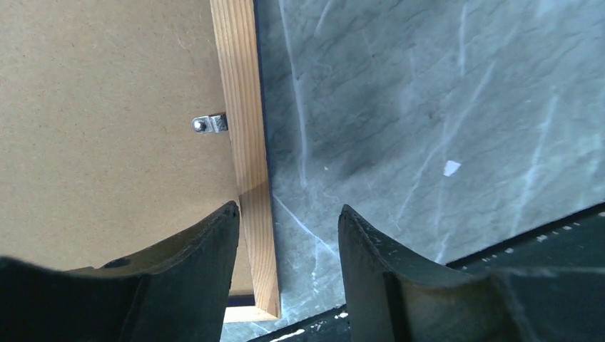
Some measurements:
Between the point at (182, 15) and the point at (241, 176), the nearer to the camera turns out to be the point at (182, 15).
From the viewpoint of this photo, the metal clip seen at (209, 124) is 14 cm away.
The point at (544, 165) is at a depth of 17 cm.
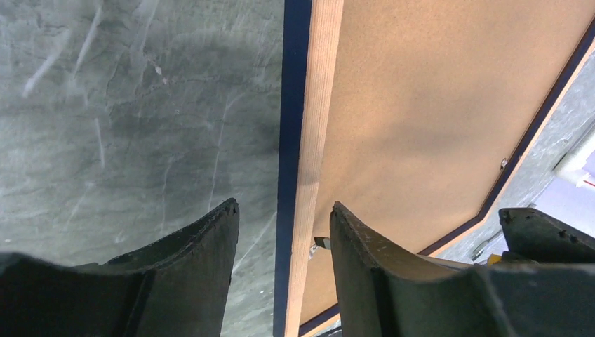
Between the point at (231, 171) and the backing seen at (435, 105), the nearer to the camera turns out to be the point at (231, 171).
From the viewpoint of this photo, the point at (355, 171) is 20 cm away.
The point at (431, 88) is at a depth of 19 cm.
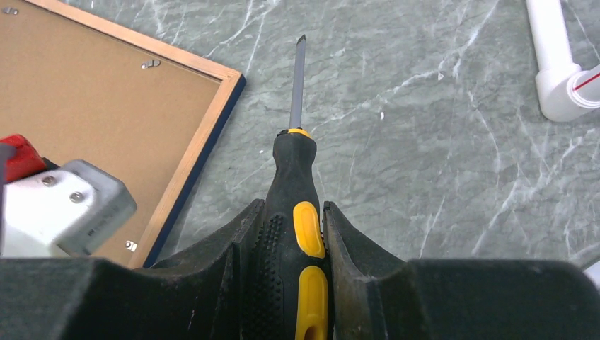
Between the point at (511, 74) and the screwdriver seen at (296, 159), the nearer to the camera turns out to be the screwdriver seen at (296, 159).
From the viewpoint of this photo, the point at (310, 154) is 14 cm away.
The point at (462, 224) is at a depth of 29 cm.
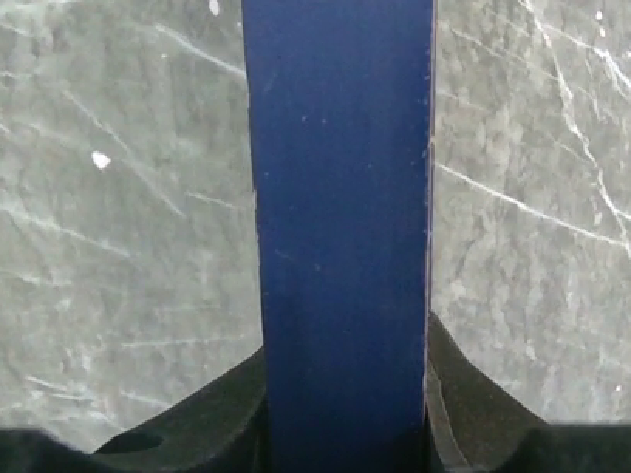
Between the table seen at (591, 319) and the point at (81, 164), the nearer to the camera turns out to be the point at (81, 164).
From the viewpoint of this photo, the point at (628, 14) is 39 cm away.
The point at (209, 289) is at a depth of 42 cm.
